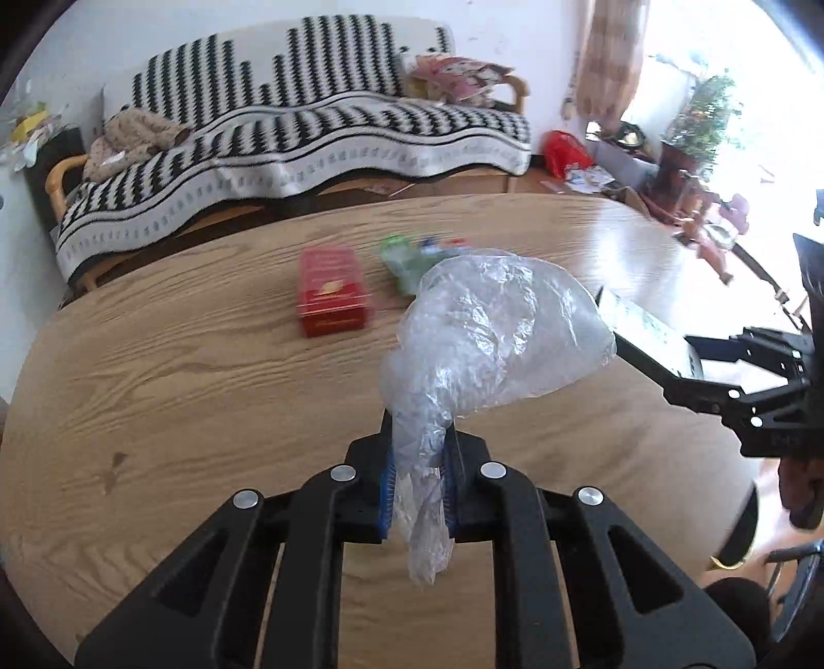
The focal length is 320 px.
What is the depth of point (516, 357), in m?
0.097
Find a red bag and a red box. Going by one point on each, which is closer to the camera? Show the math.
Red bag: pixel (565, 152), depth ~ 179.8 cm
Red box: pixel (333, 296), depth ~ 25.0 cm
Depths: 25.0 < 179.8
Closer to the camera: red box
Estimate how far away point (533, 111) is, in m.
1.652
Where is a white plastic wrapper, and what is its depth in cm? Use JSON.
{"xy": [496, 328], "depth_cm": 9.9}
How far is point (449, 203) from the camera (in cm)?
43.2
